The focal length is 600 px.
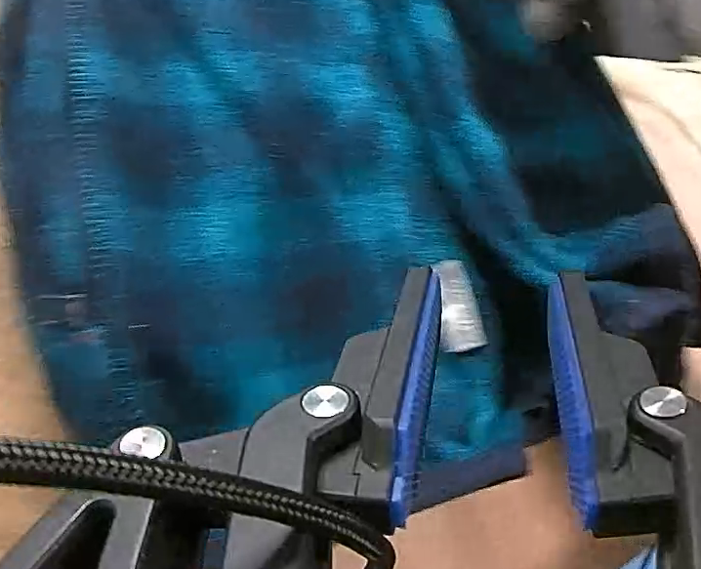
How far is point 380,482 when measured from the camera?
80mm

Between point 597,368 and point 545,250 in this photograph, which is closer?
point 597,368

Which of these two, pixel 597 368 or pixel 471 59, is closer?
pixel 597 368

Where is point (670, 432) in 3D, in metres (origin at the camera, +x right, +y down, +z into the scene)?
(0.042, 0.023, 0.073)

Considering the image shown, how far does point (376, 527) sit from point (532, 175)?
170mm

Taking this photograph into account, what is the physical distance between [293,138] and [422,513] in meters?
0.135

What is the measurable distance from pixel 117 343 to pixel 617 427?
126 millimetres

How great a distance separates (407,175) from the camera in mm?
203

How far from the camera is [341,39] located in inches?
8.12

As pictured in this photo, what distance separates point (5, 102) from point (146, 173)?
51mm

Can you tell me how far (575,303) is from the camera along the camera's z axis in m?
0.104

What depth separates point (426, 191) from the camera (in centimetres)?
20.4

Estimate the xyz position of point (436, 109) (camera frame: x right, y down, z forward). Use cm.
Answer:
(3.1, -6.3, 20.8)

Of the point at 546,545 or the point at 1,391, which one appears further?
the point at 546,545

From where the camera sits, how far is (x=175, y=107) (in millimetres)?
177

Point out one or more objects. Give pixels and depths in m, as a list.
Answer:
- small grey label (460, 310): 0.189 m

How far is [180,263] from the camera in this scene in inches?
6.63

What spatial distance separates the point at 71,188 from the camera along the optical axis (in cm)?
15.6
